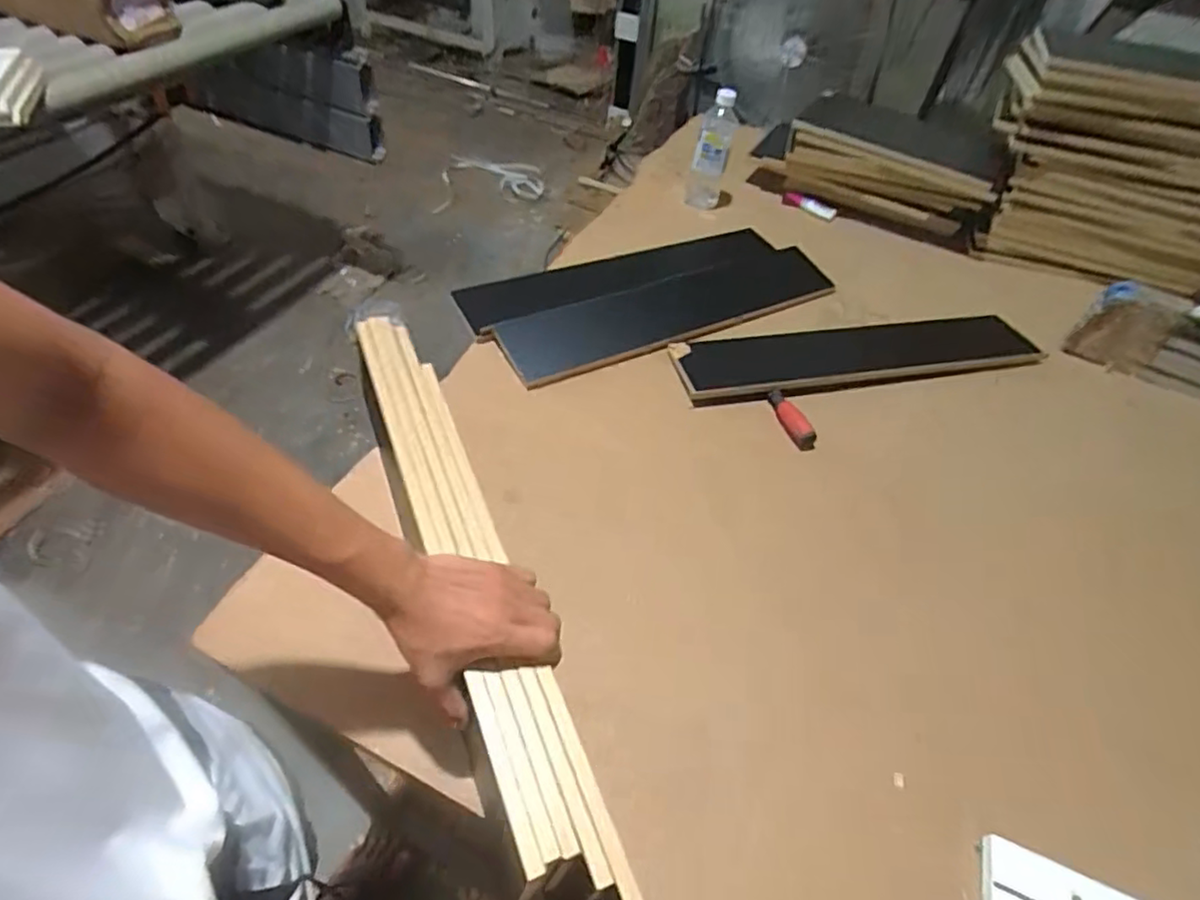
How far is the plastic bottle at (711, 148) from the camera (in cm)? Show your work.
Endpoints: (729, 87), (698, 209)
Physical size ≈ 23.4 cm
Size in pixels = √((729 − 698)² + (209 − 87)²) = 126 px
Focal length ≈ 620 px
Distance = focal length × physical size ÷ size in pixels = 620 × 23.4 ÷ 126 = 115.1 cm
